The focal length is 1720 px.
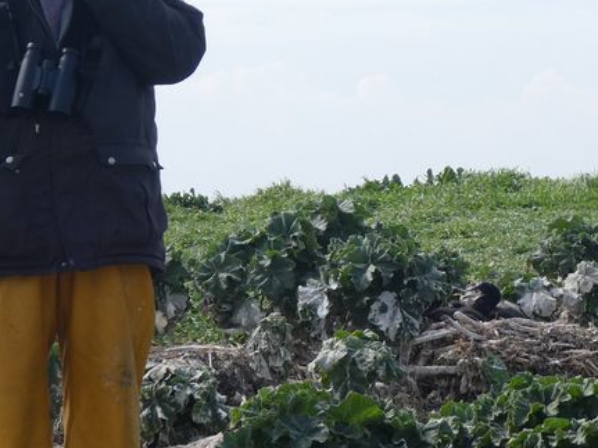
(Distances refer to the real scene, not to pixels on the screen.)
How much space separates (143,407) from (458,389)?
53.6 inches

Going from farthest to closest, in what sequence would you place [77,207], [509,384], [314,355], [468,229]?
[468,229]
[314,355]
[509,384]
[77,207]

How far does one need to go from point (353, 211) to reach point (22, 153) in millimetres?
3513

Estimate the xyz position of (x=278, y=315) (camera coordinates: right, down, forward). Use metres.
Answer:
(-0.09, 0.40, 7.51)

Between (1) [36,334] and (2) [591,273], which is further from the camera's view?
(2) [591,273]

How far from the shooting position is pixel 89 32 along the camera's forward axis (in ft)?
15.6

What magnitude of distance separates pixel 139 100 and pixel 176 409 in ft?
7.54

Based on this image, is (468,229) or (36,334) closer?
(36,334)

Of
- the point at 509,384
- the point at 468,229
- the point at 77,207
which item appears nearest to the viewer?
the point at 77,207

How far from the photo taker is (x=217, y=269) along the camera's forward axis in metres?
8.03

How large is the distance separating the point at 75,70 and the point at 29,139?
0.23m

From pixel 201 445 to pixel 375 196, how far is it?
5.92 metres

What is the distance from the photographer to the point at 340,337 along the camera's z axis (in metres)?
6.56

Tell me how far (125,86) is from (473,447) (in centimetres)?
168

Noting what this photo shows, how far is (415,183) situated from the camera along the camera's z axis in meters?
12.7

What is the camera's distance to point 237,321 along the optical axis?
8021 mm

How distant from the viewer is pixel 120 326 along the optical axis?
475cm

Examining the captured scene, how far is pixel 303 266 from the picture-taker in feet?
25.5

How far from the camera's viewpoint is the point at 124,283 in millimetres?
4765

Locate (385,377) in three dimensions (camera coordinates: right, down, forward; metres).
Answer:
(0.33, 0.59, 6.54)

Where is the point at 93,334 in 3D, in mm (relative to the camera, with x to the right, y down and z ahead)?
(-566, 306, 4749)

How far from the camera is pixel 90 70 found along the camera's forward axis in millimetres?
4692

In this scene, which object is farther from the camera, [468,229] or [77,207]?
[468,229]
